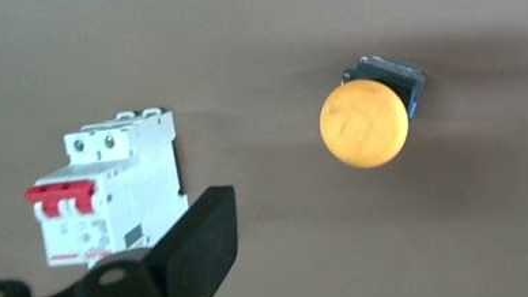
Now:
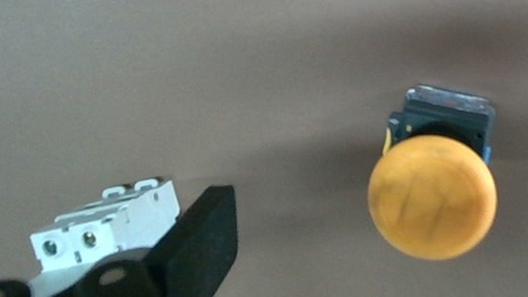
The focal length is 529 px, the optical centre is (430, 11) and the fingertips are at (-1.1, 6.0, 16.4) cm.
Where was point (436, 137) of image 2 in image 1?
[372, 81]
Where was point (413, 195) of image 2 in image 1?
[350, 118]
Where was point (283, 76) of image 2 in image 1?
[268, 38]
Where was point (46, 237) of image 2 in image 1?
[76, 138]
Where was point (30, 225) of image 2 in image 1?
[64, 128]
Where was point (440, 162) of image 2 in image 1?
[371, 98]
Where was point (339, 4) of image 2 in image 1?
out of view
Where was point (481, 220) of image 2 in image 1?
[395, 140]
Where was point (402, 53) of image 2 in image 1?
[361, 30]
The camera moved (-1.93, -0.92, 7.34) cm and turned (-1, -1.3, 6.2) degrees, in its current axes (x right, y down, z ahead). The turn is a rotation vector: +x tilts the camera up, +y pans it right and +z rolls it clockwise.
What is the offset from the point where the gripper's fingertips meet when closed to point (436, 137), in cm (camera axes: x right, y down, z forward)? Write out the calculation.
Same point in image 1: (372, 81)
Lens distortion: small
Without the rotation = (372, 81) rotated by (1, 1.3, -6.2) degrees = (392, 77)
Parallax in y = 77 - 137 = -60 px
Pixels from centre = 77 - 11 = 66 px
Depth = (focal length * move down - pixels from centre * move ahead) / parallax = (529 * (-0.92) - 66 * 7.34) / (-60) = (-486.68 - 484.44) / (-60) = -971.12 / (-60) = 16.2 cm
Right of the camera = (x - centre x) * depth / focal length = (436 - 430) * 16.2 / 529 = 0.2 cm
Down from the camera = (y - centre y) * depth / focal length = (137 - 11) * 16.2 / 529 = 3.9 cm
From the fingertips = (right, down, depth) - fingertips = (0.2, 3.9, 16.2) - (-1.1, 6.0, 16.4) = (1.3, -2.1, -0.2) cm
Would closing now pinch that exact spot? no
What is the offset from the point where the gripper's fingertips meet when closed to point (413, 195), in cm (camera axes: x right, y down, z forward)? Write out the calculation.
Same point in image 1: (350, 118)
Lens distortion: small
Without the rotation = (350, 118) rotated by (1, 1.3, -6.2) degrees = (374, 115)
Parallax in y = 115 - 195 = -80 px
Pixels from centre = 115 - 11 = 104 px
Depth = (focal length * move down - pixels from centre * move ahead) / parallax = (529 * (-0.92) - 104 * 7.34) / (-80) = (-486.68 - 763.36) / (-80) = -1250.04 / (-80) = 15.6 cm
Right of the camera = (x - centre x) * depth / focal length = (413 - 430) * 15.6 / 529 = -0.5 cm
Down from the camera = (y - centre y) * depth / focal length = (195 - 11) * 15.6 / 529 = 5.4 cm
From the fingertips = (right, down, depth) - fingertips = (-0.5, 5.4, 15.6) - (-1.1, 6.0, 16.4) = (0.6, -0.6, -0.8) cm
Would closing now pinch that exact spot? yes
